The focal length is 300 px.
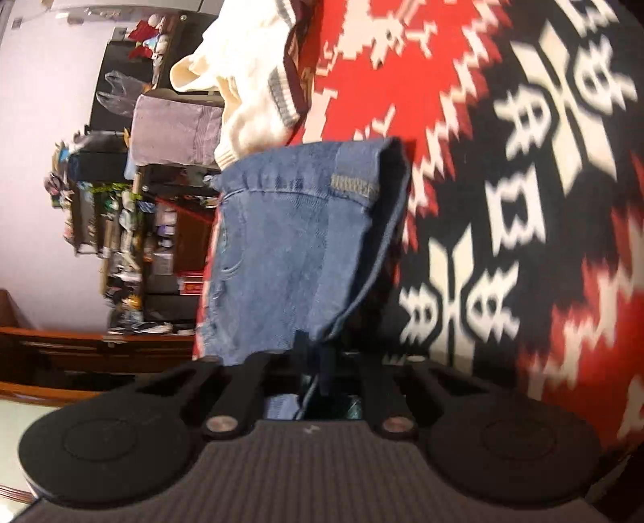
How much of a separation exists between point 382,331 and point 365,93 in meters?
0.142

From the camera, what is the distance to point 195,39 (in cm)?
115.2

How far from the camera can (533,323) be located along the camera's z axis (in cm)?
8.0

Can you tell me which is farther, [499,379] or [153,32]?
[153,32]

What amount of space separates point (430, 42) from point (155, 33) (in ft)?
5.514

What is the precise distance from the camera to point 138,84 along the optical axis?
4.260ft

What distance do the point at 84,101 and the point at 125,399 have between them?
2.176 m

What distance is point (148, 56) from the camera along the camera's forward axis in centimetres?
121.6

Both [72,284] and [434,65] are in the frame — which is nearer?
[434,65]

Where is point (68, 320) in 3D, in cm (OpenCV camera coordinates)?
(-218.3, 49.4, 202.9)

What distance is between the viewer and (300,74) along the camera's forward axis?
24.1cm

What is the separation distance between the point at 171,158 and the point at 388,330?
123.3 cm

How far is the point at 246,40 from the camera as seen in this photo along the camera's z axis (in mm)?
240

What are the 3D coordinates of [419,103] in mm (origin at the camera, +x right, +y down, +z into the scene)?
(54, -80, 125)

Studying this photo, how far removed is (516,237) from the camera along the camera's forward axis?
0.285 ft

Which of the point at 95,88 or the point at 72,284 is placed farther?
the point at 72,284

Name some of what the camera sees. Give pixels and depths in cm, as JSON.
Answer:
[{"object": "jeans", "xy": [290, 250], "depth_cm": 19.4}]

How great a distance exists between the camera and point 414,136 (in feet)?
0.427
